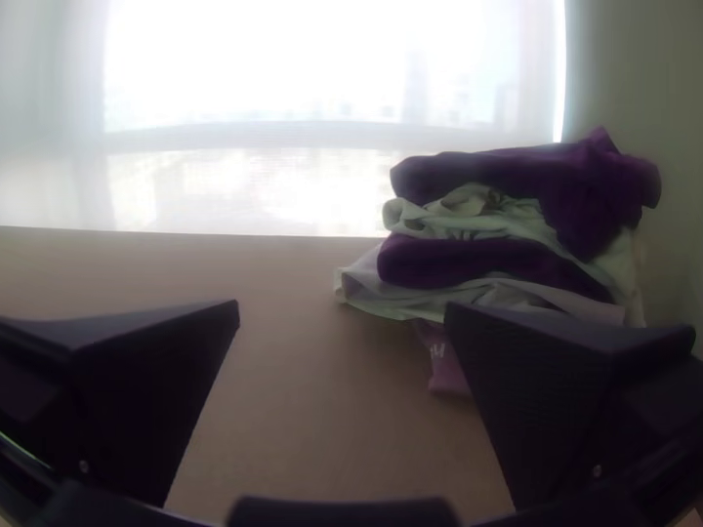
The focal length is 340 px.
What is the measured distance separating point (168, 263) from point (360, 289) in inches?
11.83

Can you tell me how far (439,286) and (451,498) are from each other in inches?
6.70

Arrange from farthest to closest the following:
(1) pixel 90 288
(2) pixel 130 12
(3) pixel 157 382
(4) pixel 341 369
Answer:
(2) pixel 130 12
(1) pixel 90 288
(4) pixel 341 369
(3) pixel 157 382

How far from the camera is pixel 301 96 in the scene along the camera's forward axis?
2.172 feet

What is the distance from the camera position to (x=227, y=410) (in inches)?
9.11

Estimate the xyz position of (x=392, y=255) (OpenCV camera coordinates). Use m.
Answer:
(0.033, -0.007, 0.277)

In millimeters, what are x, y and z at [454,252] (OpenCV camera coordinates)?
(85, -8, 269)

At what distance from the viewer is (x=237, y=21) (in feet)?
1.893

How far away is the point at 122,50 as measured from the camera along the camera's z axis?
1.905 ft

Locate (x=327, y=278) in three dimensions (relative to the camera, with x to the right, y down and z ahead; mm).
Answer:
(-31, 20, 436)

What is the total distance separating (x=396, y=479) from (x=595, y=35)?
96.6cm

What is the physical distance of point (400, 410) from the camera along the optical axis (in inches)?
9.60

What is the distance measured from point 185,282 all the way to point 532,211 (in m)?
0.403

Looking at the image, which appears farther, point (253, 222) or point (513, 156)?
point (253, 222)

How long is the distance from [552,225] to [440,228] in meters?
0.100

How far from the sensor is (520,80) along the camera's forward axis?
24.87 inches

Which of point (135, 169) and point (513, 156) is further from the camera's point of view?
point (135, 169)

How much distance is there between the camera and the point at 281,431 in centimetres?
22.0

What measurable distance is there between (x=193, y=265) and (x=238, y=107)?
1.386 ft

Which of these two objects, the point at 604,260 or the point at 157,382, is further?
the point at 604,260

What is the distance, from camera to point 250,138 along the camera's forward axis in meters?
0.702

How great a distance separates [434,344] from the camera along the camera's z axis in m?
0.295

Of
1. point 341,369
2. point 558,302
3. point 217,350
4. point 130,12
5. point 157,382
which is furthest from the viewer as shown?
point 130,12
